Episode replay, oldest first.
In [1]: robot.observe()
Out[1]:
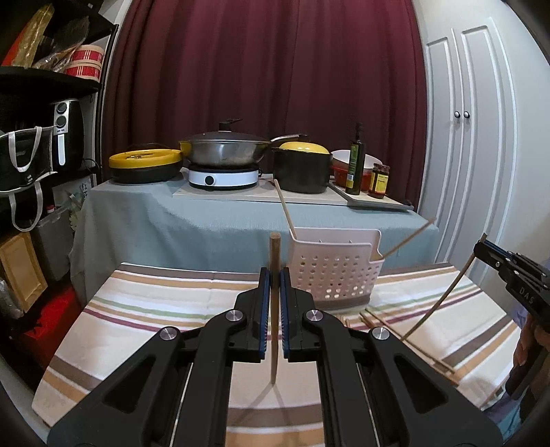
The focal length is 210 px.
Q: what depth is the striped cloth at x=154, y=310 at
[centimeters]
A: 33 cm
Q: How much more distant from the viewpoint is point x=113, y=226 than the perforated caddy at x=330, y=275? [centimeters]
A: 17 cm
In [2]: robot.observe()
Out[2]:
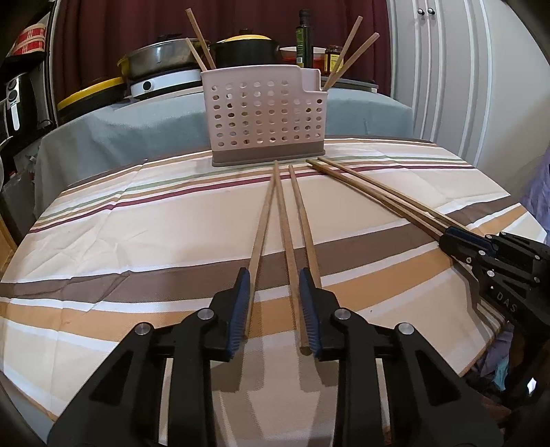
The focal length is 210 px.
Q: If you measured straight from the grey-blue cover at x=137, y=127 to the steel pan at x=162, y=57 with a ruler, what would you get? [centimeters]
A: 23 cm
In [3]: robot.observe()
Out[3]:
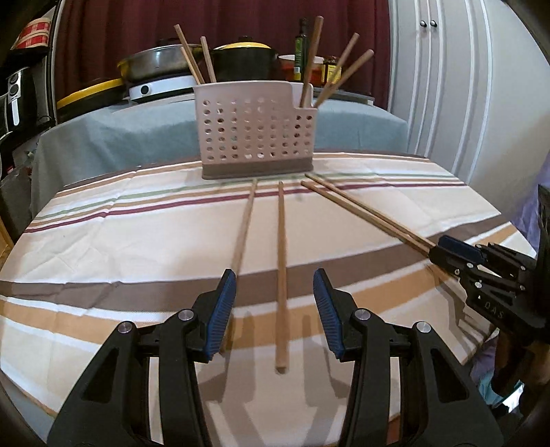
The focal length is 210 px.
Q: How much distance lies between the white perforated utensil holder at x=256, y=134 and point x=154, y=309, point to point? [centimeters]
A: 26 cm
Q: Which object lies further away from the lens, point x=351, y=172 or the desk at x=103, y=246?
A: Point x=351, y=172
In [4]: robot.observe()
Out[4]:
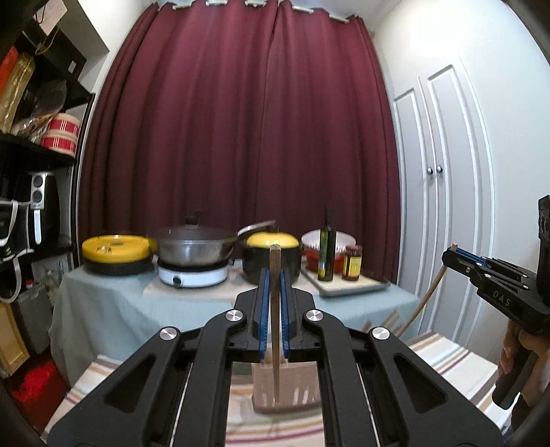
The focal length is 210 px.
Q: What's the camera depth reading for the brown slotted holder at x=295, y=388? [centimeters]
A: 29 cm
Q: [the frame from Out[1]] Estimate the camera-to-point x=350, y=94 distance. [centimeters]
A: 93 cm
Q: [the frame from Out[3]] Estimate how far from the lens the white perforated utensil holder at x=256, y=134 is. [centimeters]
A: 29 cm
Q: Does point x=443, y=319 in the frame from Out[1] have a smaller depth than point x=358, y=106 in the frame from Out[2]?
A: Yes
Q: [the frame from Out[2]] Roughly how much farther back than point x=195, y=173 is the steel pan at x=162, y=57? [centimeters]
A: 11 cm
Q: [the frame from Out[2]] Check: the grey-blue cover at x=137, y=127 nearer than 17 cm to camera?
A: No
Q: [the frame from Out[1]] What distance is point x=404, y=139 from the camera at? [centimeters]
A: 90 cm
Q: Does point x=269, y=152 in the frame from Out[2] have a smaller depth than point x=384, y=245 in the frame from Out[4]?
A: Yes
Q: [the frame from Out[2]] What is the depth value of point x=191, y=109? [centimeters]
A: 45 cm
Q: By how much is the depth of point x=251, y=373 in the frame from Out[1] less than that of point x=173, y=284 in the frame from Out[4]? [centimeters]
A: 33 cm
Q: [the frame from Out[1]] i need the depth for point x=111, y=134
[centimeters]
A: 77 cm
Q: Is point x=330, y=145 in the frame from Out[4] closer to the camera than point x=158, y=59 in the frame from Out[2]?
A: No
